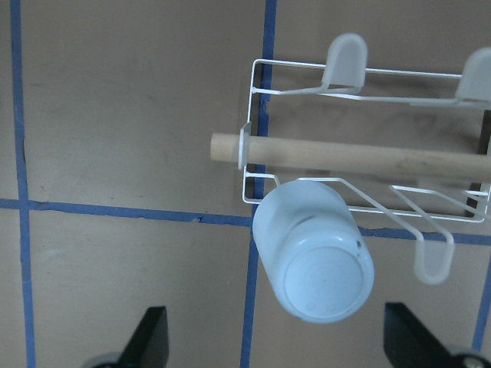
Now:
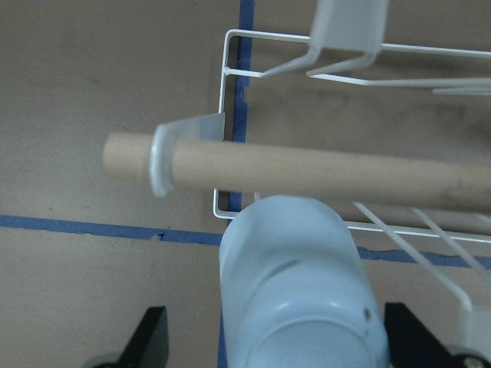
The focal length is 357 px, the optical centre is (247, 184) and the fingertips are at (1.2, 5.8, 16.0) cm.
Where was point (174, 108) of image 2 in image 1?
[211, 118]
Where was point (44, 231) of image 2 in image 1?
[106, 216]
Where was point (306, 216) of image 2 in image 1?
[317, 192]
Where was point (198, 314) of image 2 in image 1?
[228, 283]
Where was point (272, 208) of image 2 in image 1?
[294, 187]
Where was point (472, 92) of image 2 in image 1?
[441, 105]
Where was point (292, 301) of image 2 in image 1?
[311, 236]
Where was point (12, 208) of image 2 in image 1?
[81, 198]
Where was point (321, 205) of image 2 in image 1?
[326, 187]
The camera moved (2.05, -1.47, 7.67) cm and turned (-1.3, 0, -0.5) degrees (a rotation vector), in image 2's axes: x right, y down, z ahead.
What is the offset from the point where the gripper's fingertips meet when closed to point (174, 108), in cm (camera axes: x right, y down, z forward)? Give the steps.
Same point in image 1: (211, 118)
Lens distortion: small
Corrected for the turn = (211, 118) rotated by (1.3, 0, 0.5) degrees = (211, 109)
Parallax in x = 211 - 174 = 37 px
Pixels from centre = 211 - 247 = -36 px
Depth = (focal length * move right - pixels from centre * move ahead) / parallax = (357 * 2.05 - (-36) * 7.67) / 37 = (731.85 - (-276.12)) / 37 = 1007.97 / 37 = 27.2 cm
Right of the camera = (x - centre x) * depth / focal length = (174 - 247) * 27.2 / 357 = -5.6 cm
Down from the camera = (y - centre y) * depth / focal length = (108 - 184) * 27.2 / 357 = -5.8 cm
From the fingertips = (right, down, depth) - fingertips = (-5.6, -5.8, 27.2) - (1.2, 5.8, 16.0) = (-6.8, -11.6, 11.2) cm
Between the fingers? no
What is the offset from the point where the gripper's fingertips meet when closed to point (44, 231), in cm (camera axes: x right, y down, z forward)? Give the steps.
Same point in image 1: (106, 216)
Lens distortion: small
Corrected for the turn = (106, 216) rotated by (1.3, 0, 0.5) degrees = (106, 207)
Parallax in x = 106 - 44 = 62 px
Pixels from centre = 106 - 247 = -141 px
Depth = (focal length * move right - pixels from centre * move ahead) / parallax = (357 * 2.05 - (-141) * 7.67) / 62 = (731.85 - (-1081.47)) / 62 = 1813.32 / 62 = 29.2 cm
Right of the camera = (x - centre x) * depth / focal length = (44 - 247) * 29.2 / 357 = -16.6 cm
Down from the camera = (y - centre y) * depth / focal length = (231 - 184) * 29.2 / 357 = 3.8 cm
From the fingertips = (right, down, depth) - fingertips = (-16.6, 3.8, 29.2) - (1.2, 5.8, 16.0) = (-17.8, -2.0, 13.2) cm
Between the fingers? no
